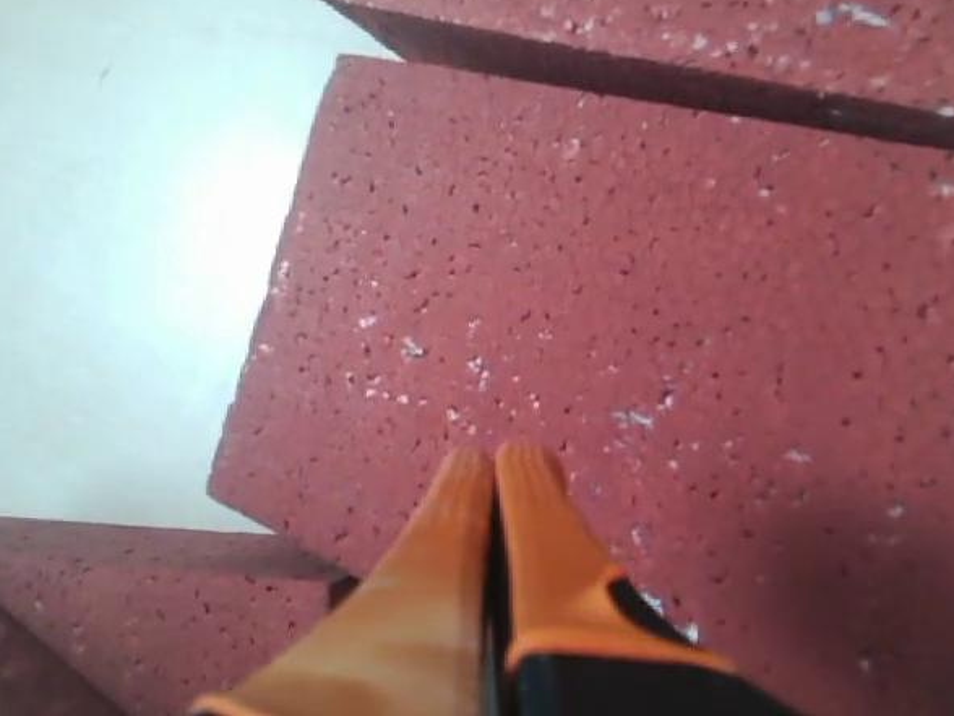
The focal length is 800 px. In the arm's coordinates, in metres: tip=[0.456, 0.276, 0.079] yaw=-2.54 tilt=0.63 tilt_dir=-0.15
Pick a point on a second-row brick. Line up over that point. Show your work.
Second-row brick: pixel (635, 310)
Where the gripper would land: (605, 463)
Error right in the image ~ 0.004 m
Error up in the image ~ 0.031 m
Image right, in the arm's axes = (cos(yaw), sin(yaw)) = (cos(-2.54), sin(-2.54)) = (-0.824, -0.566)
Image up, in the arm's axes = (-sin(yaw), cos(yaw)) = (0.566, -0.824)
Move = error right * image right + error up * image up = 0.004 * (-0.824, -0.566) + 0.031 * (0.566, -0.824) = (0.014, -0.028) m
New position = tip + move = (0.456, 0.276) + (0.014, -0.028) = (0.470, 0.248) m
Distance to move = sqrt(0.014**2 + (-0.028)**2) = 0.031 m
Lined up already (within 0.02 m)? 0.031 >= 0.02, so no
